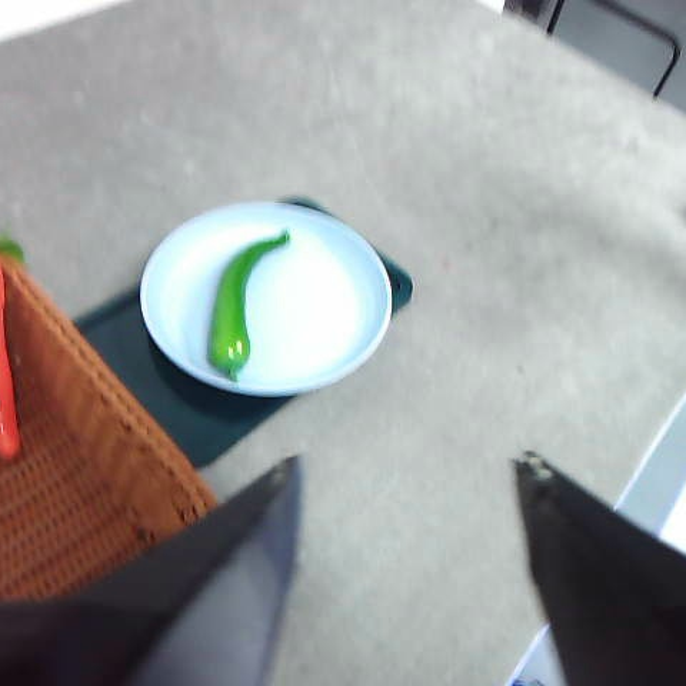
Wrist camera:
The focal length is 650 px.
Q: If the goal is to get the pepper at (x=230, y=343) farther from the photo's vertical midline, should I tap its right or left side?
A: Right
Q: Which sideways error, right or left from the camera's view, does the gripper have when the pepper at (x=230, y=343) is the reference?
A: Right
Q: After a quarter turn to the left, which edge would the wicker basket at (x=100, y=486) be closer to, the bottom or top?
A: Bottom
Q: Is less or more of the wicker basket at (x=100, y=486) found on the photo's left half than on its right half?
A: More
